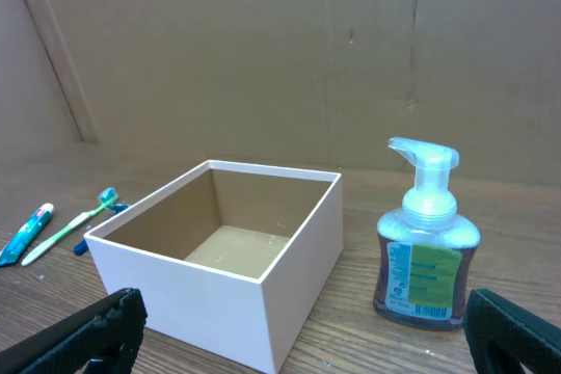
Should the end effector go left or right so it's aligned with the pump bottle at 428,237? Right.
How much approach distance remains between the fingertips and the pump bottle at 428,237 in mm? 156 mm.
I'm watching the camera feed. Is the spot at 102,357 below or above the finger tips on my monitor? Below.
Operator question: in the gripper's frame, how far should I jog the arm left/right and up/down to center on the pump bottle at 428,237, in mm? Right 102 mm / down 78 mm.
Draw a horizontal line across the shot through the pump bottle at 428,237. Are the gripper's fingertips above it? No.
